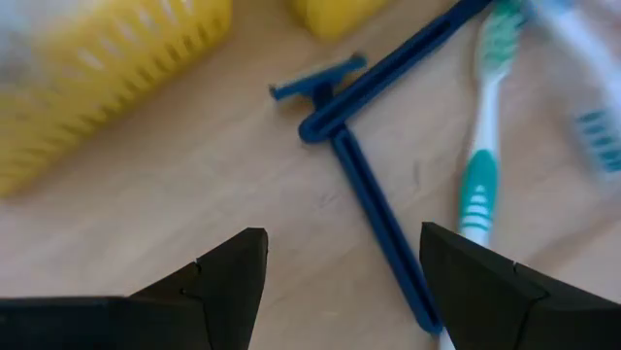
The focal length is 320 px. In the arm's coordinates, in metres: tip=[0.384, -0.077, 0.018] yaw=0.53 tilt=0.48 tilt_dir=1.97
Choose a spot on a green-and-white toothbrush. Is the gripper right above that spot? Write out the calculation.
Green-and-white toothbrush: pixel (480, 165)
Where the gripper would land: (331, 230)
Error right in the image ≈ 0.062 m
Error up in the image ≈ 0.027 m
Image right, in the arm's axes = (cos(yaw), sin(yaw)) = (cos(0.53), sin(0.53)) = (0.863, 0.506)
Image up, in the arm's axes = (-sin(yaw), cos(yaw)) = (-0.506, 0.863)
Move = error right × image right + error up × image up = 0.062 × (0.863, 0.506) + 0.027 × (-0.506, 0.863) = (0.040, 0.055) m
Goal = tip + move = (0.384, -0.077) + (0.040, 0.055) = (0.424, -0.022) m
Length of the move = √(0.040² + 0.055²) = 0.068 m
Lined up (within 0.02 m)? 0.068 ≥ 0.02, so no
